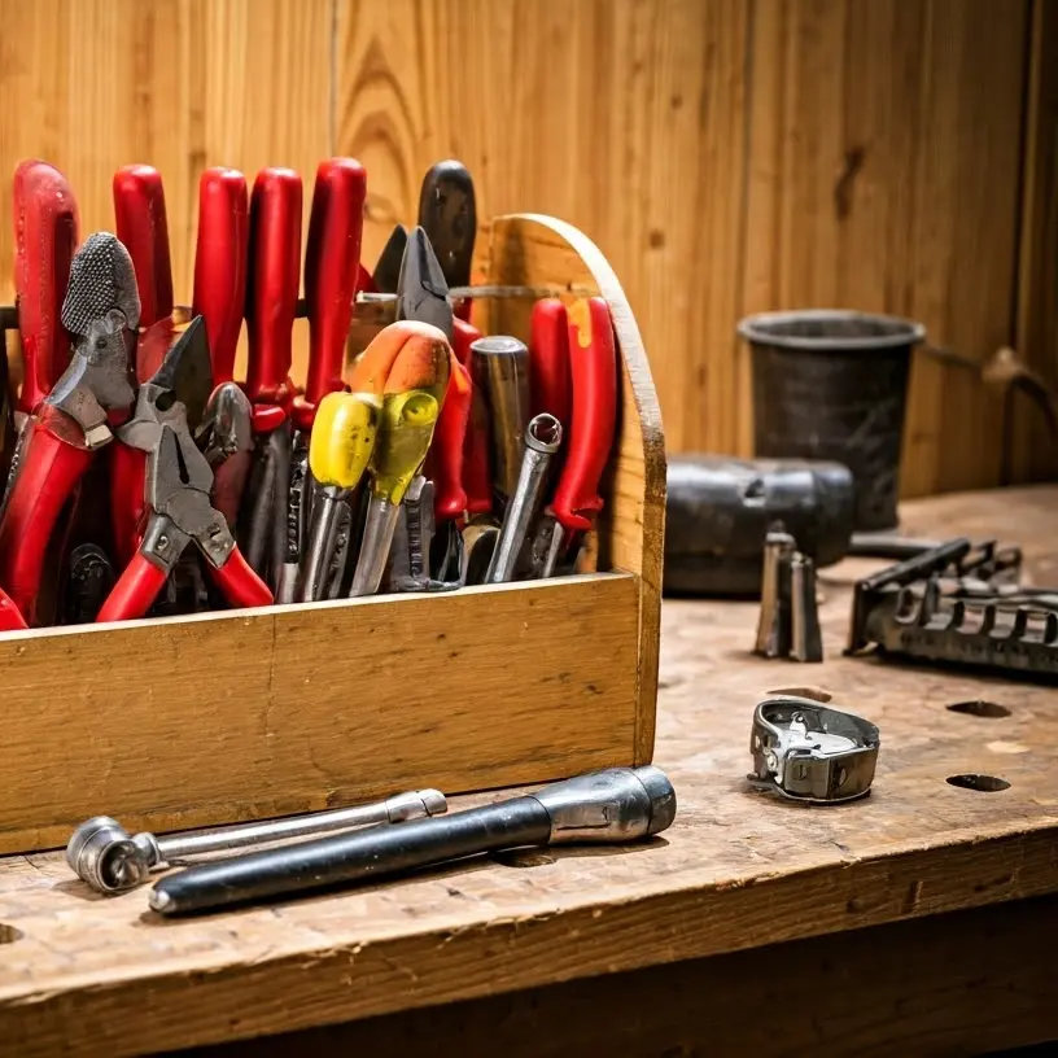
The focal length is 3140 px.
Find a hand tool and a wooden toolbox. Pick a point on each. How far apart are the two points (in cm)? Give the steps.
Hand tool: pixel (433, 840), depth ≈ 127.2 cm
Wooden toolbox: pixel (39, 690), depth ≈ 127.7 cm
Difference in the image plane ≈ 17.1 cm
Depth difference = 127.7 - 127.2 = 0.5 cm
Straight-line distance = √(difference in the image plane² + depth difference²) = √(17.1² + 0.5²) = 17.1 cm
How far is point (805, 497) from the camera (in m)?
1.748
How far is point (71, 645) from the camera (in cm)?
127.8
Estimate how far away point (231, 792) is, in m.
1.324
